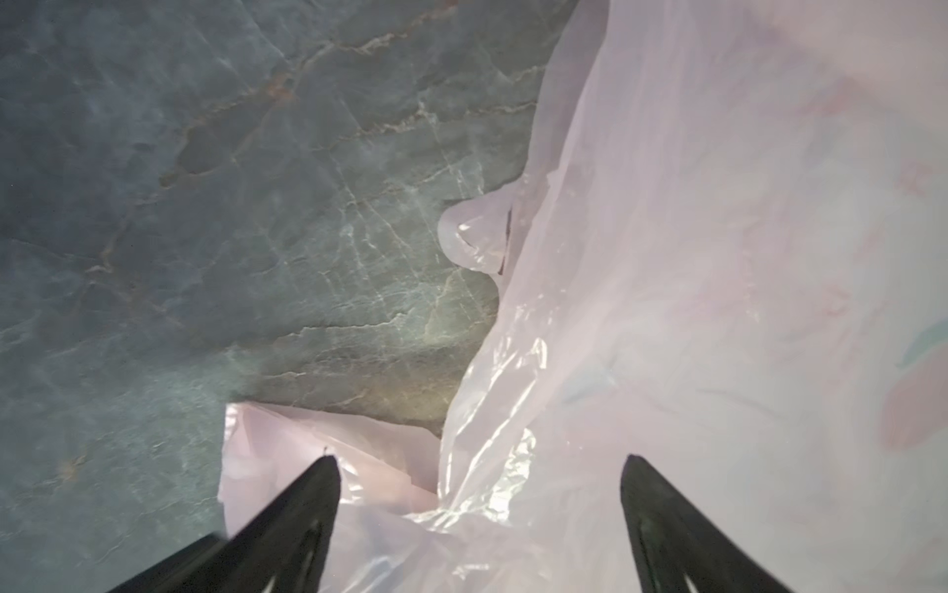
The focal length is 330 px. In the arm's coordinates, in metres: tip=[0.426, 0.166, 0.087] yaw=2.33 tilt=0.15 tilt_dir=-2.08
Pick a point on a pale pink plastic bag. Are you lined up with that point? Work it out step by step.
Pale pink plastic bag: pixel (719, 268)
Where the gripper would land: (483, 351)
Error right in the picture ~ 0.102 m
Error up in the picture ~ 0.040 m
Picture right, in the arm's axes = (cos(yaw), sin(yaw)) = (cos(2.33), sin(2.33)) = (-0.688, 0.725)
Picture up, in the arm's axes = (-sin(yaw), cos(yaw)) = (-0.725, -0.688)
Move = error right * picture right + error up * picture up = 0.102 * (-0.688, 0.725) + 0.040 * (-0.725, -0.688) = (-0.099, 0.046) m
New position = tip + move = (0.426, 0.166) + (-0.099, 0.046) = (0.327, 0.212) m
Length of the move = sqrt((-0.099)**2 + 0.046**2) = 0.109 m
Lined up (within 0.02 m)? 0.109 >= 0.02, so no
